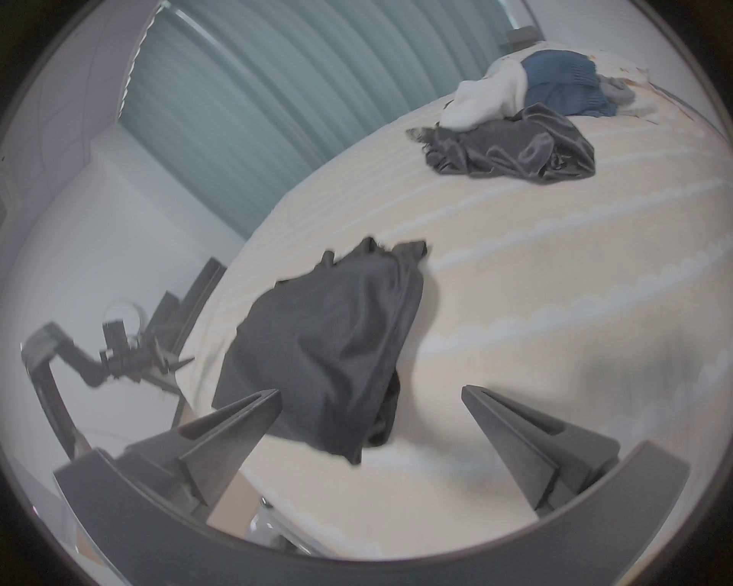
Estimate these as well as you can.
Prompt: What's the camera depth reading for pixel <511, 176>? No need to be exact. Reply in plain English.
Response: The picture puts pixel <511, 176> at a depth of 17 cm.

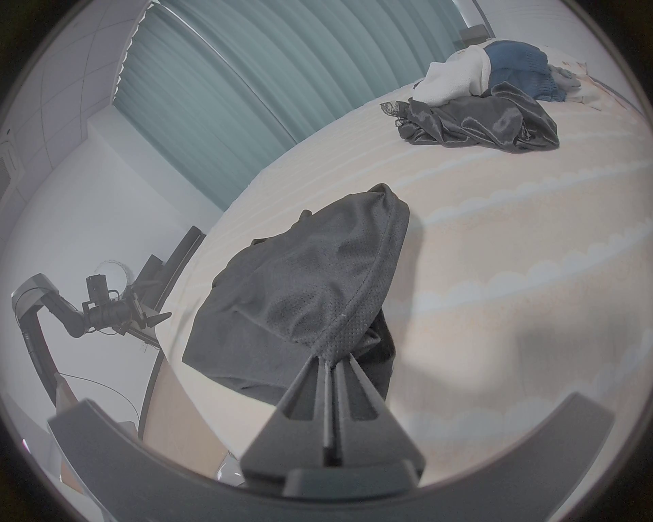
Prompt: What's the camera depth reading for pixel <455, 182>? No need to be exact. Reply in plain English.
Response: The picture puts pixel <455, 182> at a depth of 15 cm.

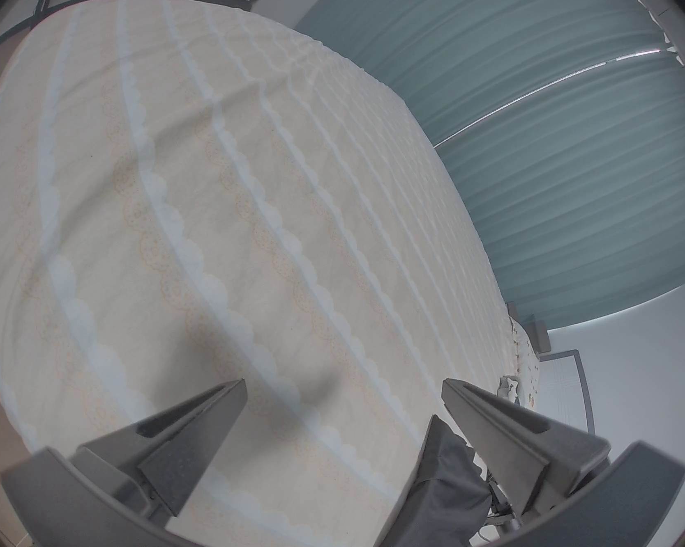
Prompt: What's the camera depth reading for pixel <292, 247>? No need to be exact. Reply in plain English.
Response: The picture puts pixel <292, 247> at a depth of 18 cm.

